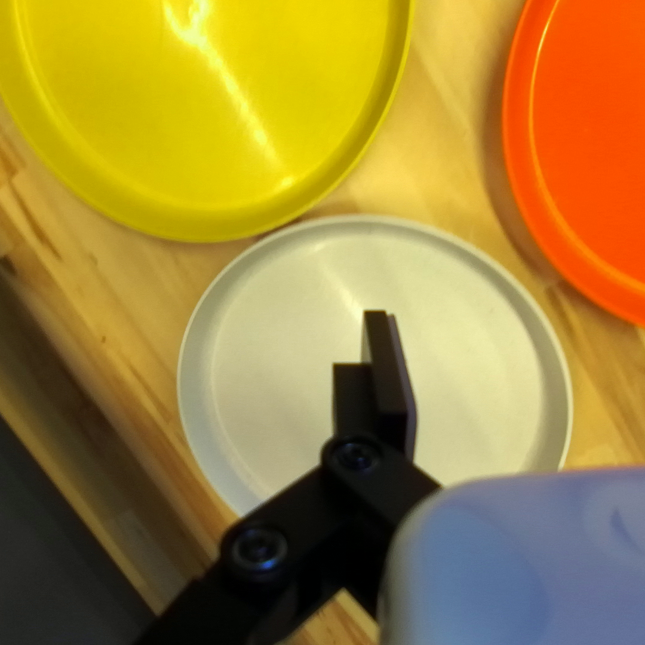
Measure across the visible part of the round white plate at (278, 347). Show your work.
True size ≈ 23.8 cm
Opposite edges: (177, 381), (552, 328)
Size in the image = √((552 − 177)² + (381 − 328)²) = 379 px
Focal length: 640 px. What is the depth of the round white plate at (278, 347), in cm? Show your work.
Distance = focal length × true size / size in the image = 640 × 23.8 / 379 = 40.2 cm
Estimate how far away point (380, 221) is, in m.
0.37
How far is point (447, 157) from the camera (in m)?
0.36
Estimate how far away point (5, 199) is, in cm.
43.4
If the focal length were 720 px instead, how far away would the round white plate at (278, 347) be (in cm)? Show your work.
Distance = focal length × true size / size in the image = 720 × 23.8 / 379 = 45.2 cm
